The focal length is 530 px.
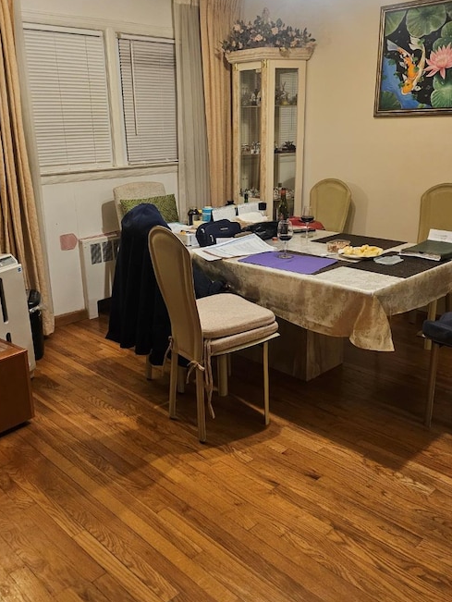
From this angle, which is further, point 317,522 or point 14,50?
point 14,50

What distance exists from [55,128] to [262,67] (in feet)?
5.56

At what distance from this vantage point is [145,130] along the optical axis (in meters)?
4.28

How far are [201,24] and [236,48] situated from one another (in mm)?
373

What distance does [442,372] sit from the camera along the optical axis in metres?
3.21

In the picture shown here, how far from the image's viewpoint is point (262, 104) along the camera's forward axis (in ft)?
13.9

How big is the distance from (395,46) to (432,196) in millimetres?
1099

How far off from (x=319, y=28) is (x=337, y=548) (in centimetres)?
375

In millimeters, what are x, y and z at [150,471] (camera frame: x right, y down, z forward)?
(-331, 739, 2323)

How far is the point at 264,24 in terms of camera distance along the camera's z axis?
4.09m

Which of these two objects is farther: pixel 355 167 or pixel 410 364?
pixel 355 167

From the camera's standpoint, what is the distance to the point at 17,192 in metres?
3.42

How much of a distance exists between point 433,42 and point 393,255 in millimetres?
1742

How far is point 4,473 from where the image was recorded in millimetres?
2330

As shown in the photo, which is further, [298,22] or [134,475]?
[298,22]

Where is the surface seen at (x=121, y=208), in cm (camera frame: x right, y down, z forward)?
(-81, -72, 404)

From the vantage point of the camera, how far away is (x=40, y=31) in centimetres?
353

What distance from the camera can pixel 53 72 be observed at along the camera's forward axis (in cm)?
364

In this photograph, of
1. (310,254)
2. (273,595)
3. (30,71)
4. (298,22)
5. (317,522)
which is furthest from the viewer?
(298,22)

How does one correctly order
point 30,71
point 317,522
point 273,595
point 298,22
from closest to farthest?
point 273,595 → point 317,522 → point 30,71 → point 298,22

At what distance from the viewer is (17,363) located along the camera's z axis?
2.55 metres

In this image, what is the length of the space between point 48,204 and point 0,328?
48.6 inches

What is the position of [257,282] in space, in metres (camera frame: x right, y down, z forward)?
(0.16, -0.09, 2.66)
